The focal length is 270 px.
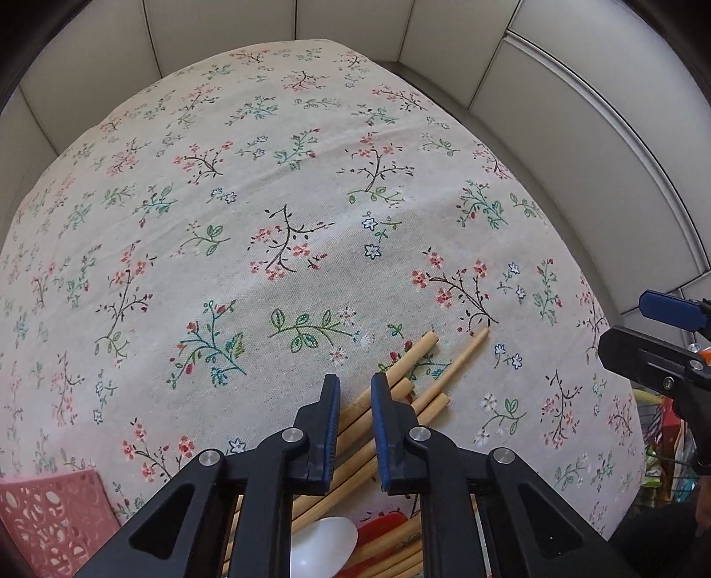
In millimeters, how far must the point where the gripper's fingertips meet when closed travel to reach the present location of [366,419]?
18

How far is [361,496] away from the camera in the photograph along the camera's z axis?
11.8 cm

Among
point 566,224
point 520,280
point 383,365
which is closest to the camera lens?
point 383,365

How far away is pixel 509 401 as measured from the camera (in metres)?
0.142

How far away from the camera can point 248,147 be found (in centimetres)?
17.6

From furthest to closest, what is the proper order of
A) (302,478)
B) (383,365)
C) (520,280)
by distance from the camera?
(520,280) → (383,365) → (302,478)

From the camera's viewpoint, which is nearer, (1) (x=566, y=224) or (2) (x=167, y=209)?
(2) (x=167, y=209)

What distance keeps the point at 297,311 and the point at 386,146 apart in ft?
0.498

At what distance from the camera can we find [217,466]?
60 mm

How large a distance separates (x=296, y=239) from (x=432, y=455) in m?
0.134

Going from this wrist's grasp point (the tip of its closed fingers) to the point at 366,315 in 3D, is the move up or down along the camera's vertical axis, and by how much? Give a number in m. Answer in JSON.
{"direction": "up", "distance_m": 0.033}

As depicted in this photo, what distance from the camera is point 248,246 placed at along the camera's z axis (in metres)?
0.152

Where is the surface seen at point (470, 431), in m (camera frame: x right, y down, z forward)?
(0.064, 0.066, 0.134)

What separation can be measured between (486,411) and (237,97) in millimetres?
342

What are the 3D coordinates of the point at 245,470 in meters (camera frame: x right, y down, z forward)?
(-0.032, 0.046, 0.065)

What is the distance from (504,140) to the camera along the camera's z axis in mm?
594

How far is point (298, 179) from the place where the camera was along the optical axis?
6.70 inches

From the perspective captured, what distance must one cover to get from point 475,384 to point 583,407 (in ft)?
0.363

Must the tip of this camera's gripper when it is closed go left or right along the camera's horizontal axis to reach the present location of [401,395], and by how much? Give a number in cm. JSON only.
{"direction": "right", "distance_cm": 2.3}

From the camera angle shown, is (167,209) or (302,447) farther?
(167,209)

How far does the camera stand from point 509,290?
0.162m

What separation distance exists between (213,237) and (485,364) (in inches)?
7.21

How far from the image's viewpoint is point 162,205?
154 millimetres

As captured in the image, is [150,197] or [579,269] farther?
[579,269]

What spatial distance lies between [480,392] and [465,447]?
32mm

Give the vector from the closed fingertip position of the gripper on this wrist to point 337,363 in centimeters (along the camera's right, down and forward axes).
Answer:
(-1.0, -0.9, 0.5)

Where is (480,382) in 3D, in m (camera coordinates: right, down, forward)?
(0.071, 0.040, 0.143)
